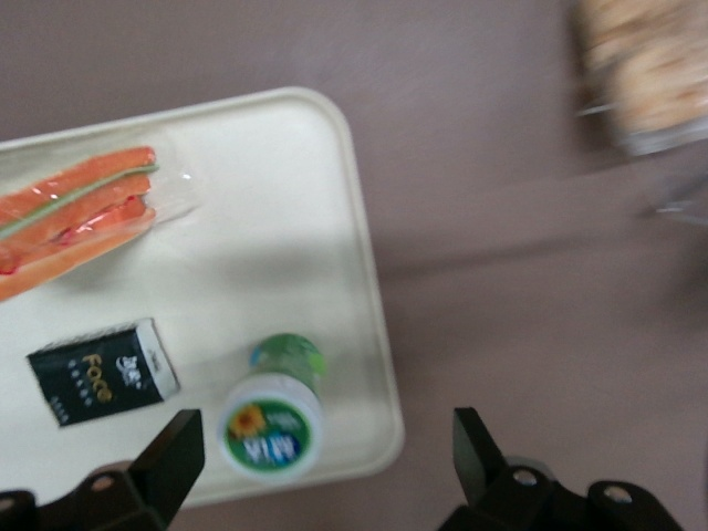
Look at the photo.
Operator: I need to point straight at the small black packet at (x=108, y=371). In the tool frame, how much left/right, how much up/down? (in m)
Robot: 0.148 left, 0.027 down
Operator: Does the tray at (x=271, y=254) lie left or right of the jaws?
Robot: left
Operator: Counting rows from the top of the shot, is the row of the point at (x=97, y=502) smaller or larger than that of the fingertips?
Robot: larger
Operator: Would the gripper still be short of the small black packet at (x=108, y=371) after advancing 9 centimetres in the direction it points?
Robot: yes
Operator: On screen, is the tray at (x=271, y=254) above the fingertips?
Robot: yes
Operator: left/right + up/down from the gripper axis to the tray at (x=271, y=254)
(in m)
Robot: 0.049 left, 0.044 up
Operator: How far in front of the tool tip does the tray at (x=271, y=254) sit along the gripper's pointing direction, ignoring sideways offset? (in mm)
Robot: 135
